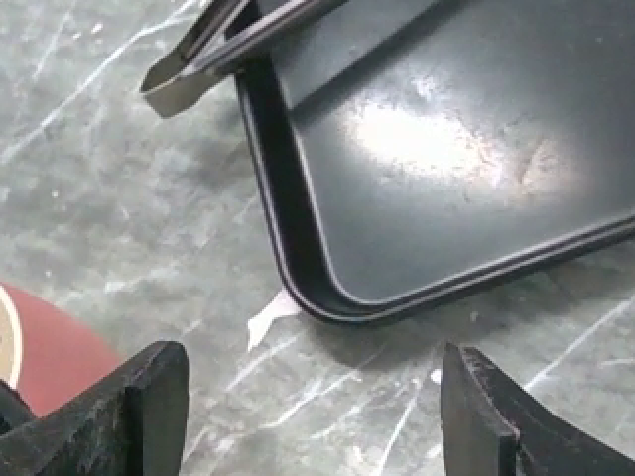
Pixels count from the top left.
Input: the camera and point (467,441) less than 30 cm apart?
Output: Yes.
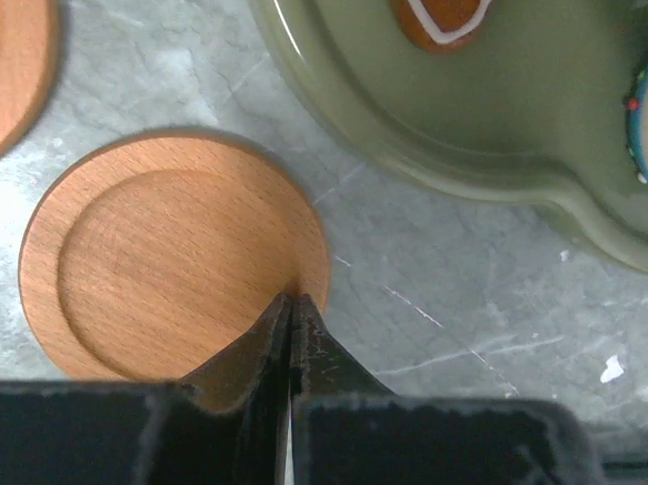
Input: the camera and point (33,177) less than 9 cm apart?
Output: No.
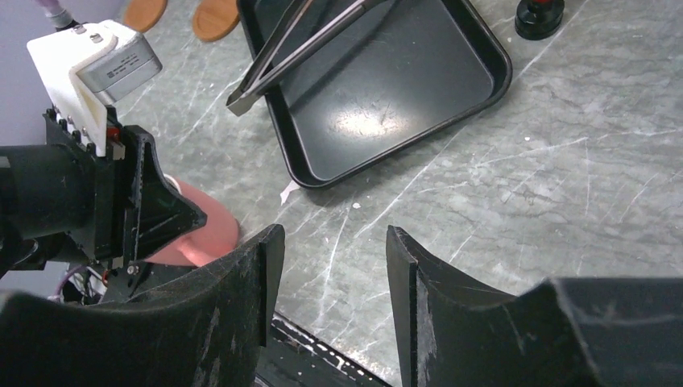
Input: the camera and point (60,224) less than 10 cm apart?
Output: No.
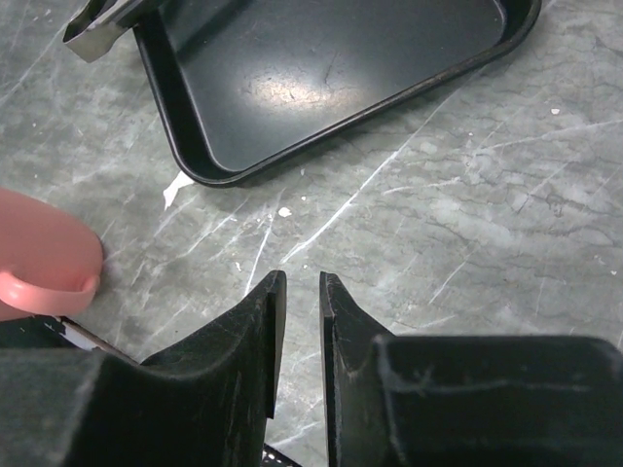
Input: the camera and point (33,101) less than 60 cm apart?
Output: Yes.
